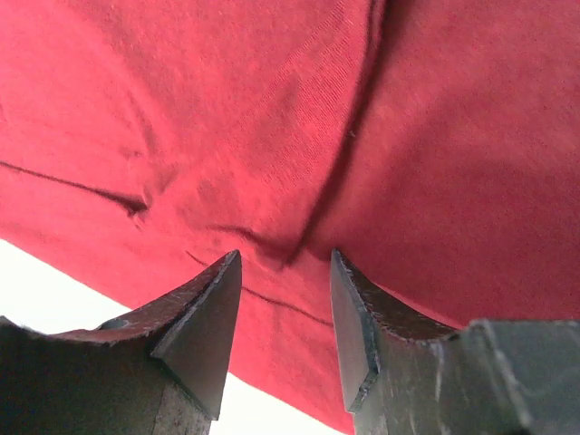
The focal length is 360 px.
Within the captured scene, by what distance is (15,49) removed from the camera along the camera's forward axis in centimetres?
22.9

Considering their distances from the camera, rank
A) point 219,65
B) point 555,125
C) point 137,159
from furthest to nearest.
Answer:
1. point 137,159
2. point 219,65
3. point 555,125

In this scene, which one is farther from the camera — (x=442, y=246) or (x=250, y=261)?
(x=250, y=261)

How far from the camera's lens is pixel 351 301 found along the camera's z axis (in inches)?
3.64

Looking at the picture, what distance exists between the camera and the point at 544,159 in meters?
0.098

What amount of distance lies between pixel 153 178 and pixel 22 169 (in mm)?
199

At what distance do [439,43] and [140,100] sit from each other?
14.5 centimetres

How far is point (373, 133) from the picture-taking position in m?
0.123

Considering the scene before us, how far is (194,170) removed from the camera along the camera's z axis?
178 mm

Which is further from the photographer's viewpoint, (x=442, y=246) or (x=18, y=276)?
(x=18, y=276)

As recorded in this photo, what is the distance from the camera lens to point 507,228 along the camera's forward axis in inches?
4.37

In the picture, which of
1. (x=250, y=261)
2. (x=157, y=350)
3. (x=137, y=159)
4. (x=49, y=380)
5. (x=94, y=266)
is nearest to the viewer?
(x=49, y=380)

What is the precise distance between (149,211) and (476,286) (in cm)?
16.9

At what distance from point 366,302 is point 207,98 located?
0.115 metres

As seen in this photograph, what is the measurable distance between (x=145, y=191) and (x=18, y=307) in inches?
20.30

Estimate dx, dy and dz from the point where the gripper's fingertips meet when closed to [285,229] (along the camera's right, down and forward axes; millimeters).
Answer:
(0, -12, 14)

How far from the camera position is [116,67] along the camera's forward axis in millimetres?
180

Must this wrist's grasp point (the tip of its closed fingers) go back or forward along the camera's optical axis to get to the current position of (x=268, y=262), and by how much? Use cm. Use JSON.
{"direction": "forward", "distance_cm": 2.0}

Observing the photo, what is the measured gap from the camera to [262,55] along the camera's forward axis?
135 millimetres

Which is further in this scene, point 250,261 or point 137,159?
point 137,159

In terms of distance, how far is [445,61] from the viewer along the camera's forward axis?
0.335 feet

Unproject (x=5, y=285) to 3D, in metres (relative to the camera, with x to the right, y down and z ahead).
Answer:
(-0.447, 0.108, 0.540)

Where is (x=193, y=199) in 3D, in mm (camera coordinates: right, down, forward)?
(-54, -8, 184)

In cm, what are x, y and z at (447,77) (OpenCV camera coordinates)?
(4.4, -4.1, 10.4)

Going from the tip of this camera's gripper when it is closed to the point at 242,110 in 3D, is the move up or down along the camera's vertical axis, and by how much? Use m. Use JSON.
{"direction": "up", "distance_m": 0.063}

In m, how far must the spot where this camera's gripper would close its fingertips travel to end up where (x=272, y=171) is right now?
0.038

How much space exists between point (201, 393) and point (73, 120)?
0.209 metres
